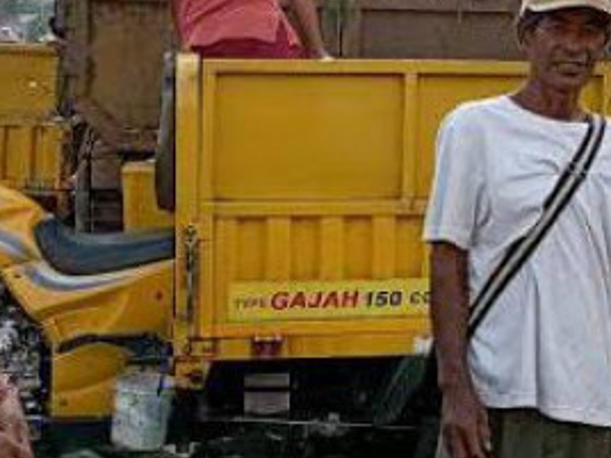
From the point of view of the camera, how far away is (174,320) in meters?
4.87

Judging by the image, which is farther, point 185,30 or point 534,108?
point 185,30

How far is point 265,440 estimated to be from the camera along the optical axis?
20.8 feet

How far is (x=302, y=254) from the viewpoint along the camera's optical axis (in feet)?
16.1

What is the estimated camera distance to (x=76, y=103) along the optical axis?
6.47m

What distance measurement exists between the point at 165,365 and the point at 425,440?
925 millimetres

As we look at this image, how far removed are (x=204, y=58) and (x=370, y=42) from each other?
1.64 meters

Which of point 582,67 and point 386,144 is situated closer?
point 582,67

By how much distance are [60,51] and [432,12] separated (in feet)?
5.49

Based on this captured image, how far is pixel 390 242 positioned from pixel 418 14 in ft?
6.11

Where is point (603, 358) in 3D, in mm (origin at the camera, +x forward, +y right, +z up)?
(3042, 612, -268)

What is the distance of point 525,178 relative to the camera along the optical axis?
9.78 ft

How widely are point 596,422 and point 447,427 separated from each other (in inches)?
12.0

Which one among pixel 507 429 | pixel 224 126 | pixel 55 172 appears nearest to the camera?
pixel 507 429

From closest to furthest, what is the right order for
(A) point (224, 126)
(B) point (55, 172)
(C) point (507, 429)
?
(C) point (507, 429) → (A) point (224, 126) → (B) point (55, 172)

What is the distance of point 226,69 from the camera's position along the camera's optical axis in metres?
4.75

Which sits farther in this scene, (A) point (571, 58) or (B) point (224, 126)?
(B) point (224, 126)

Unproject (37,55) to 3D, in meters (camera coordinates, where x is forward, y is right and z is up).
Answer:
(9.84, -1.75, 1.14)

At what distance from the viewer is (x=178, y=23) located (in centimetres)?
546

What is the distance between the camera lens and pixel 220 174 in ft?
15.7

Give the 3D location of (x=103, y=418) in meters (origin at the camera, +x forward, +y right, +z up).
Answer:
(5.22, -0.68, -0.64)

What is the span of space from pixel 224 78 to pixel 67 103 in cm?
201

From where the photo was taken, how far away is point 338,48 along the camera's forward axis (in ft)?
21.2
